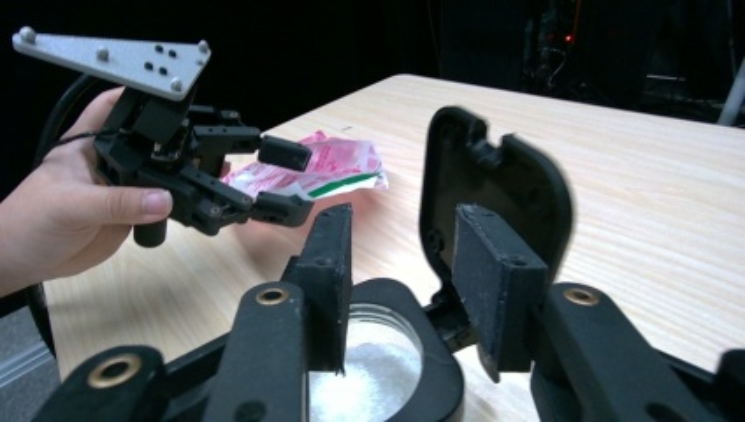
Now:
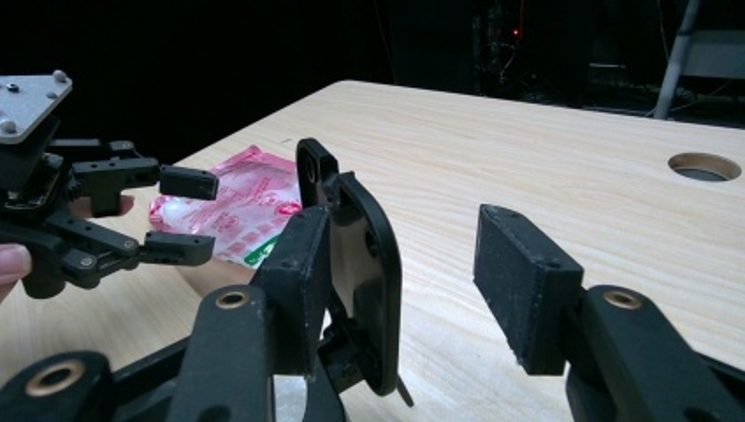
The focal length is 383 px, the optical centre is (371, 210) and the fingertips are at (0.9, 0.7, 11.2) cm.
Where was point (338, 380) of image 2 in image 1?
[450, 342]
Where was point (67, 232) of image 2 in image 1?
[196, 184]
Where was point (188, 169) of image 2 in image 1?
[286, 141]
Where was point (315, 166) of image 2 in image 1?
[462, 131]
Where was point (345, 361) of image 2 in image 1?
[456, 325]
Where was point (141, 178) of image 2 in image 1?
[244, 145]
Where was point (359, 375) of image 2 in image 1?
[471, 338]
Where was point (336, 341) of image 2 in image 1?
[444, 307]
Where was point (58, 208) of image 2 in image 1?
[187, 163]
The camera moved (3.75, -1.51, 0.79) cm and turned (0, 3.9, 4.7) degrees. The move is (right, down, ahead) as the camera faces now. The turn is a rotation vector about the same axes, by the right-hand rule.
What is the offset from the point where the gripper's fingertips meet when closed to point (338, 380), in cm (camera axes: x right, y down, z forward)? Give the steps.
Match in image 1: (450, 342)
Lens distortion: small
With the camera's turn undone = (450, 342) rotated by (0, -3.9, -4.7) degrees = (434, 335)
Disparity in x = 434 - 338 = 96 px
Pixels from centre = 434 - 371 = 63 px
Depth = (focal length * move right - pixels from centre * move ahead) / disparity = (383 * 3.75 - 63 * 0.79) / 96 = (1436.25 - 49.77) / 96 = 1386.48 / 96 = 14.4 cm
Right of the camera = (x - centre x) * depth / focal length = (338 - 371) * 14.4 / 383 = -1.2 cm
Down from the camera = (y - centre y) * depth / focal length = (380 - 210) * 14.4 / 383 = 6.4 cm
From the fingertips = (right, down, depth) - fingertips = (-1.2, 6.4, 14.4) - (0.9, 0.7, 11.2) = (-2.1, 5.7, 3.2) cm
Between the fingers? no
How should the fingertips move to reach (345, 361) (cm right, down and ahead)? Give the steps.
Match in image 1: (456, 325)
Lens distortion: small
With the camera's turn undone = (456, 325) rotated by (0, -3.9, -4.7) degrees = (438, 317)
Disparity in x = 438 - 345 = 93 px
Pixels from centre = 438 - 371 = 67 px
Depth = (focal length * move right - pixels from centre * move ahead) / disparity = (383 * 3.75 - 67 * 0.79) / 93 = (1436.25 - 52.93) / 93 = 1383.32 / 93 = 14.9 cm
Right of the camera = (x - centre x) * depth / focal length = (345 - 371) * 14.9 / 383 = -1.0 cm
Down from the camera = (y - centre y) * depth / focal length = (361 - 210) * 14.9 / 383 = 5.9 cm
From the fingertips = (right, down, depth) - fingertips = (-1.0, 5.9, 14.9) - (0.9, 0.7, 11.2) = (-1.9, 5.2, 3.7) cm
Between the fingers? no
